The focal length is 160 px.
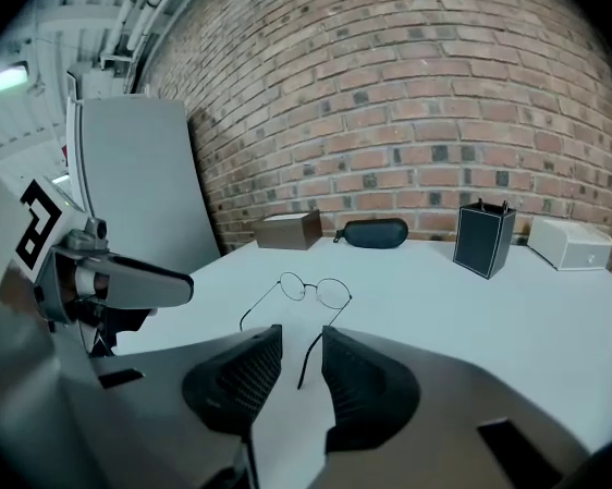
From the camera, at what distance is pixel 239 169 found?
0.636 meters

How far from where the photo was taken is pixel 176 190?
60.4 centimetres

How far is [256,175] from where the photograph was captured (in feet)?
1.996

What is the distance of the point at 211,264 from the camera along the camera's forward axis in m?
0.507

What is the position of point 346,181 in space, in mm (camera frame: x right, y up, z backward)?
(122, 188, -465)

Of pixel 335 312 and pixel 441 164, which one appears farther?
pixel 441 164

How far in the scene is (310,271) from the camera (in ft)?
1.203

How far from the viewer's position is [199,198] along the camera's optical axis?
709 millimetres

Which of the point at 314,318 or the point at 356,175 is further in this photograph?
the point at 356,175

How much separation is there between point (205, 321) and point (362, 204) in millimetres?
491

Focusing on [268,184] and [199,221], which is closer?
[268,184]

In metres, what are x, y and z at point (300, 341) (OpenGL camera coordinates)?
(-0.008, -0.132, -0.205)

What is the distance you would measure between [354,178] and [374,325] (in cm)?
39.4

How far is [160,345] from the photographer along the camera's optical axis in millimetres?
205

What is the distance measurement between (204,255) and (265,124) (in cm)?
65.3

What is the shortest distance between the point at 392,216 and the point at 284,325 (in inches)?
15.94

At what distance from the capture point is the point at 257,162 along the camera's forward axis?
22.93 inches

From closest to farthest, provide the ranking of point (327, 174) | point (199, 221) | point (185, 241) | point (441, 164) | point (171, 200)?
point (441, 164) < point (327, 174) < point (171, 200) < point (185, 241) < point (199, 221)

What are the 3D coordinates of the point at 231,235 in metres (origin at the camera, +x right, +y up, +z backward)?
(-0.402, 0.048, -0.838)

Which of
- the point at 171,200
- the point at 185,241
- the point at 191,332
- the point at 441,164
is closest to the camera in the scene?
the point at 191,332

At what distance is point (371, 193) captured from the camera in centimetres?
44.6

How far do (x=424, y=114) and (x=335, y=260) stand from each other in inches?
17.26

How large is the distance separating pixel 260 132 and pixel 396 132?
45.3 centimetres
